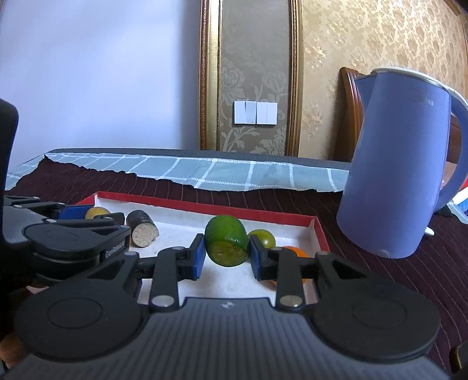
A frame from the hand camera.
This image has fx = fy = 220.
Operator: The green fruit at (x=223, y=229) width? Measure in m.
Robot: 0.027 m
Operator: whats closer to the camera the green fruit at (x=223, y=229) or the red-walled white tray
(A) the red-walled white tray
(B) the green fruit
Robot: (B)
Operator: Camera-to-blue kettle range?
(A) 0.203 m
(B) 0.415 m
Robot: (A)
